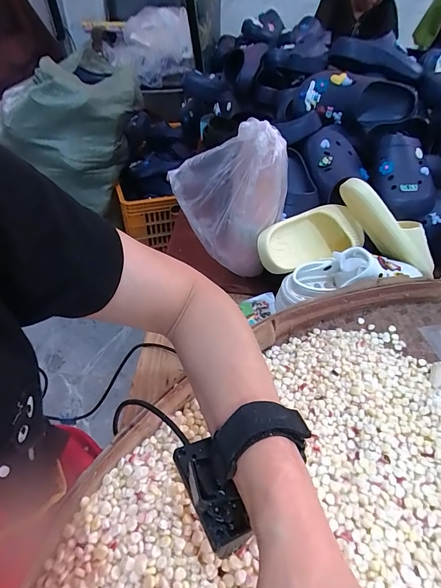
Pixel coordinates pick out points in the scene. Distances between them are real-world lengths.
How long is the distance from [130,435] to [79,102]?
1.033 m

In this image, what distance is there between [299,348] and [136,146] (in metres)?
1.389

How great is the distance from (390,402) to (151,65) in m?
1.951

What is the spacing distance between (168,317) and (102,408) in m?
0.981

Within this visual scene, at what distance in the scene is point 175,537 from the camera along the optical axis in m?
0.319

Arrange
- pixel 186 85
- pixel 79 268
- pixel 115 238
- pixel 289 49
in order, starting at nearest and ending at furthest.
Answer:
pixel 79 268 < pixel 115 238 < pixel 289 49 < pixel 186 85

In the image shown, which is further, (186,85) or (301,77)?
(186,85)

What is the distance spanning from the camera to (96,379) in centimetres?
120.2

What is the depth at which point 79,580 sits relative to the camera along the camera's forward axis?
0.290 metres

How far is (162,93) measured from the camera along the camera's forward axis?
1894 mm

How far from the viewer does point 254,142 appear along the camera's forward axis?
1.531ft

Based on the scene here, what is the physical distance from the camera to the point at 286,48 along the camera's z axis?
1009 mm

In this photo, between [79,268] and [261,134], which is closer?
[79,268]

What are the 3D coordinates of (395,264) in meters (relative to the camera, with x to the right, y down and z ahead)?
(0.298, -0.051, 0.576)

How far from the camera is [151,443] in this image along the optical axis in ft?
1.236

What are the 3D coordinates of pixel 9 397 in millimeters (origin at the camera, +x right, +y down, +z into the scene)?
(-119, 59, 191)

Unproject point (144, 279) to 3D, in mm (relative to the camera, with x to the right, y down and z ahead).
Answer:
(-56, -11, 248)

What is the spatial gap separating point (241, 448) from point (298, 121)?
2.528ft

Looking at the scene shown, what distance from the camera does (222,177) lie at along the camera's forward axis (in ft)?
1.746

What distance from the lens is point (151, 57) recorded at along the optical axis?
174.2 centimetres

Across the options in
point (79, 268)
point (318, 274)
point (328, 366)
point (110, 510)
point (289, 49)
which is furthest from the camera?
point (289, 49)

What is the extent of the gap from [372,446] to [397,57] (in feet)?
3.107

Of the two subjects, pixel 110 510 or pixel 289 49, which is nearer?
pixel 110 510
